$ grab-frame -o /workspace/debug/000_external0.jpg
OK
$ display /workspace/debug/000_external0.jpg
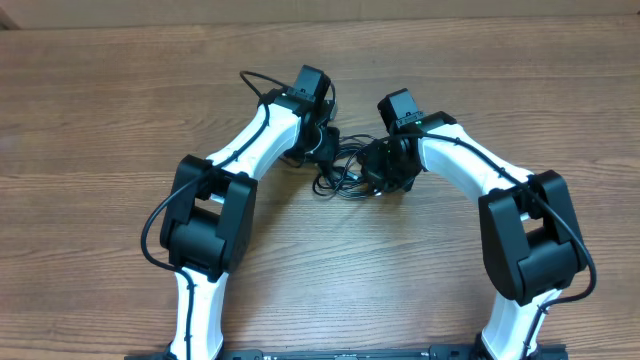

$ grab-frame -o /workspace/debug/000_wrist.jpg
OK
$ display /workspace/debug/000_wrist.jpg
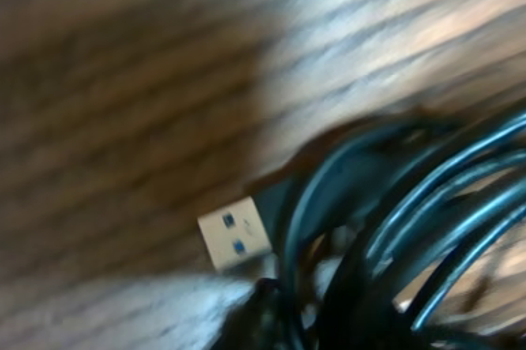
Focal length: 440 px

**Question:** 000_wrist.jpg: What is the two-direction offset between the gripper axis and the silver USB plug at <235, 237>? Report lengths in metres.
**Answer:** Left 0.02 meters / up 0.01 meters

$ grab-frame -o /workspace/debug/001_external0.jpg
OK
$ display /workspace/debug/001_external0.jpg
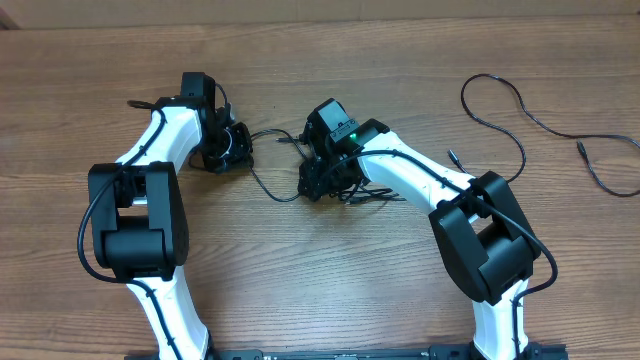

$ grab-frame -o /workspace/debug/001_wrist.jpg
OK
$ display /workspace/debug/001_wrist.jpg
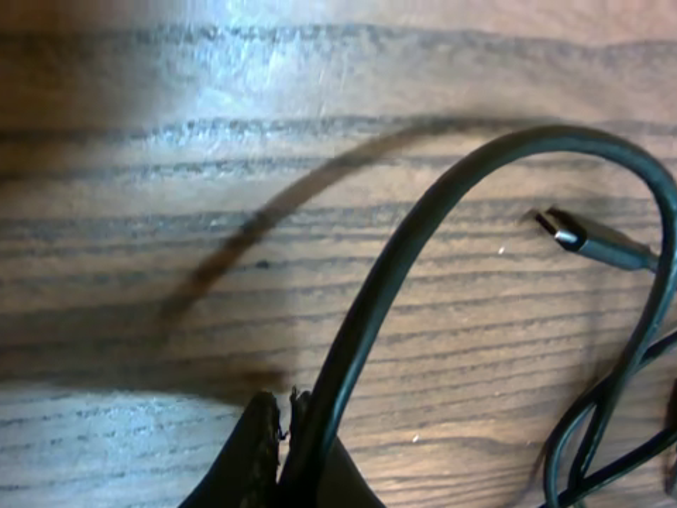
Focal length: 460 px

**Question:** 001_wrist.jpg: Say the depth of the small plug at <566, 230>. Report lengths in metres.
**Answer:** 0.11 meters

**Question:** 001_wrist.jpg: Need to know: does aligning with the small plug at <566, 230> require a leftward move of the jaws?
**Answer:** No

